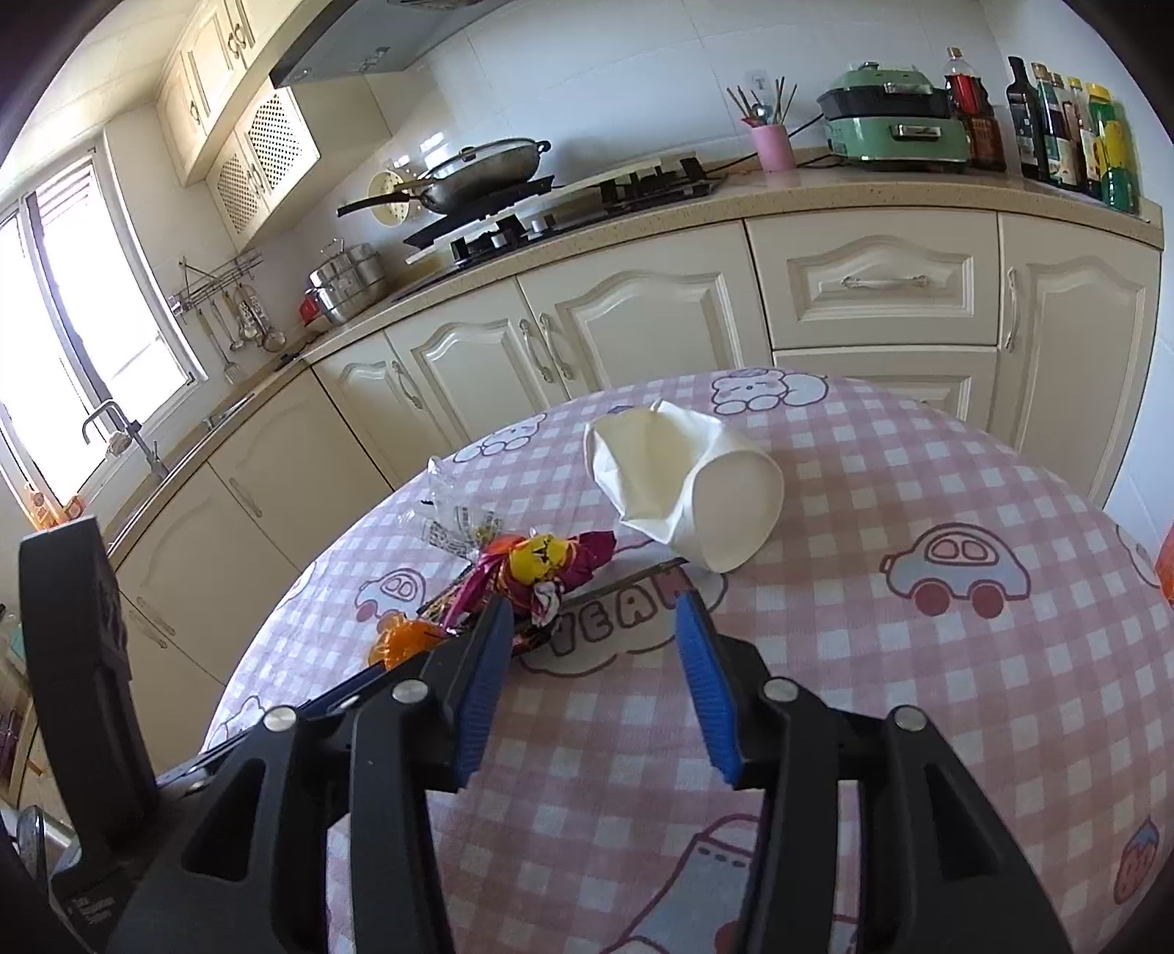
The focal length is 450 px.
> To drag a selection box from the center of the paper cup to the center of the orange peel in top-origin pixel coordinates, would the y displacement be negative or positive?
positive
> With x increasing to the right across the image, is the x-coordinate of the orange peel greater than that of the paper cup?
no
> Which of the paper cup or the orange peel leaves more empty space between itself and the bottom of the image?
the paper cup
> If the orange peel and the paper cup were swept leftward together in the camera's view, which of the orange peel or the paper cup would be at the back, liable to be bumped from behind?
the paper cup
